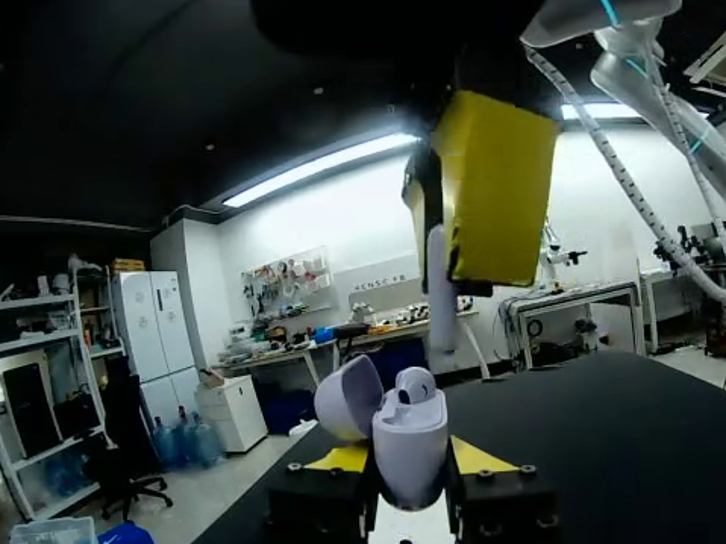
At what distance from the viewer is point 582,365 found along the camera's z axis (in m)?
0.50

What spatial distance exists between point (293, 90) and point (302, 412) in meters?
3.10

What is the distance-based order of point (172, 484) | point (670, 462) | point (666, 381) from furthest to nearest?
point (172, 484), point (666, 381), point (670, 462)

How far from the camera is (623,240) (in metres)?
2.26

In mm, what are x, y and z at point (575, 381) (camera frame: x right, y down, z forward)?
(370, 185, 448)

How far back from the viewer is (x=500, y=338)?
9.070ft

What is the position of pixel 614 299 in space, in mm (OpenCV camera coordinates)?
(1912, 144, 1900)

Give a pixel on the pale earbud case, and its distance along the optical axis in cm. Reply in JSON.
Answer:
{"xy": [409, 449], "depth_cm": 7.8}

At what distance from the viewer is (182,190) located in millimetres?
3584

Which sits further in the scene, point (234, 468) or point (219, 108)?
point (219, 108)

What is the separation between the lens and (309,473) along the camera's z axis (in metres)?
0.07

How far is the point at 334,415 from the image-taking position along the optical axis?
0.09 m

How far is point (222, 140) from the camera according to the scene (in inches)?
129.01

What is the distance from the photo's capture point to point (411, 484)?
79mm

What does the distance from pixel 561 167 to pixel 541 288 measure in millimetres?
1346

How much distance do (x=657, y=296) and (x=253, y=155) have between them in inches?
182.37

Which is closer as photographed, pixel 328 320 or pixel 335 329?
pixel 335 329

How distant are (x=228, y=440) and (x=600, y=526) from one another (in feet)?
9.29
